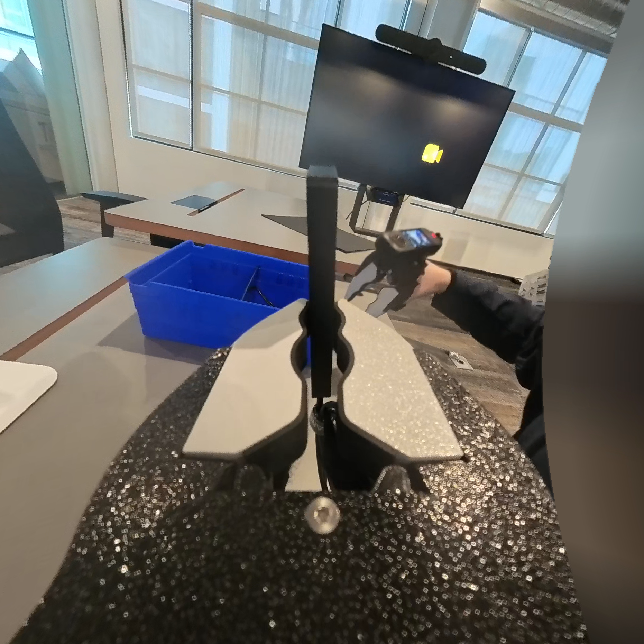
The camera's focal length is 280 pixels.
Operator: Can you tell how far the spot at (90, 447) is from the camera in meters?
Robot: 0.3 m
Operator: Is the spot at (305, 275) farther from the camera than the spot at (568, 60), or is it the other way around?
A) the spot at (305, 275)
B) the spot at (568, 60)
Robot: B)
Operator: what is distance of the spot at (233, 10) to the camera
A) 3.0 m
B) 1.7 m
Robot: A)
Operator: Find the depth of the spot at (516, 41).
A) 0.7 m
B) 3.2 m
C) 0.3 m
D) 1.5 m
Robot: B)
